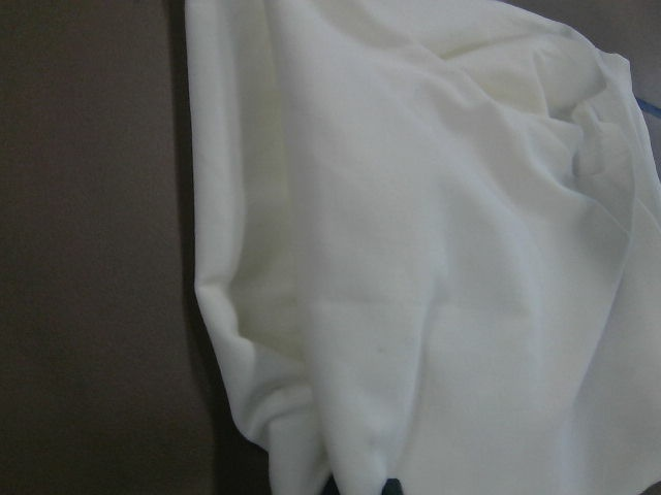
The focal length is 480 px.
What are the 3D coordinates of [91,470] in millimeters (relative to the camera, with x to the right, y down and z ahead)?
(-81, 75, 163)

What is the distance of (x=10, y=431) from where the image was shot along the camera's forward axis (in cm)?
15.4

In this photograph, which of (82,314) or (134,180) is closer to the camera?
(82,314)

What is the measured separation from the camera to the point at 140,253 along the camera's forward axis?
0.187 m

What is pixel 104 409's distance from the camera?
0.169 metres

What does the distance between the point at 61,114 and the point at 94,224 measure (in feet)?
0.146

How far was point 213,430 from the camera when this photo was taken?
0.608 ft

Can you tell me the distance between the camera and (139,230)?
0.619 ft

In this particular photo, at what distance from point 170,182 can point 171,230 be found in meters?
0.021

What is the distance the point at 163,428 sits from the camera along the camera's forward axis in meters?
0.177

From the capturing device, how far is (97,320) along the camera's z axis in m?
0.174

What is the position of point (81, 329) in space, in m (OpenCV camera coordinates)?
(-0.089, 0.028, 0.171)

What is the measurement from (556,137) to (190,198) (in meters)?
0.213

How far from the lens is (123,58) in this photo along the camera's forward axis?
0.667 feet

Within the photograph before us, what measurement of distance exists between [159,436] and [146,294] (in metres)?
0.053

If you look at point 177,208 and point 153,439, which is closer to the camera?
point 153,439

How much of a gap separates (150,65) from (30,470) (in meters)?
0.162

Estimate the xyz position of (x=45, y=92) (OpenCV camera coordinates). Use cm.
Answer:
(-10.9, -6.0, 18.2)

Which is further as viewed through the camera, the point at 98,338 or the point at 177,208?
the point at 177,208

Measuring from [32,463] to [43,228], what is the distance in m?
0.079

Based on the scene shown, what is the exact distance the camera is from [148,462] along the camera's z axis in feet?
0.566
